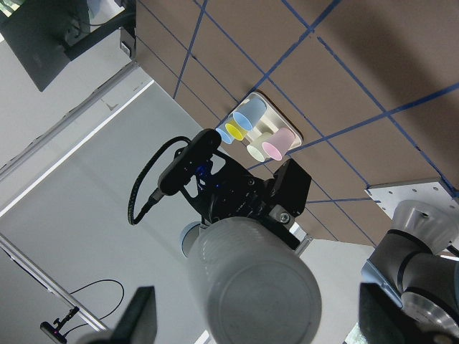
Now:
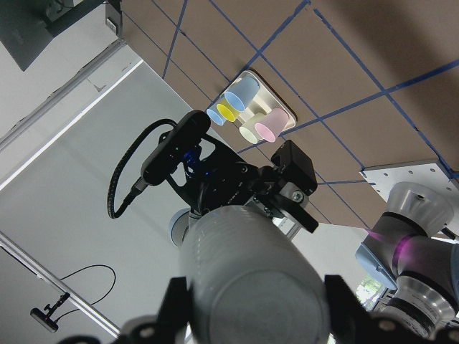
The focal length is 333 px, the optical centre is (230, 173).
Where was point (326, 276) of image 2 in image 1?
moved
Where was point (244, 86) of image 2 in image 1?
[251, 107]
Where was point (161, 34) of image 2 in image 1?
[172, 57]
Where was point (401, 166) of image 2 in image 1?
[405, 184]
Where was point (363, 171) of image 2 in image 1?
[368, 189]
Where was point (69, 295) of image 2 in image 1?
[79, 309]
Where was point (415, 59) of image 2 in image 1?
[414, 83]
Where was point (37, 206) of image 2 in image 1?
[49, 221]
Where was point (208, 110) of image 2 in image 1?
[217, 129]
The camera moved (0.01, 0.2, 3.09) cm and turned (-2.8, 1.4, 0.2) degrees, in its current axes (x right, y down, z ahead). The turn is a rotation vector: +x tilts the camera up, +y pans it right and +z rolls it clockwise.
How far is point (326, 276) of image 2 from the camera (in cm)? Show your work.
Match in image 1: it moved, so can't triangulate
Depth by eye ~ 15.2 cm
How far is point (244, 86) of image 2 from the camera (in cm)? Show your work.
Match in image 1: (251, 107)
Lens distortion: small
With the camera's turn undone = (251, 107) rotated by (2.8, -1.4, -0.2) degrees = (243, 90)
Shift in y = 90 - 86 = 4 px, too small to triangulate
Depth by eye ~ 94.0 cm
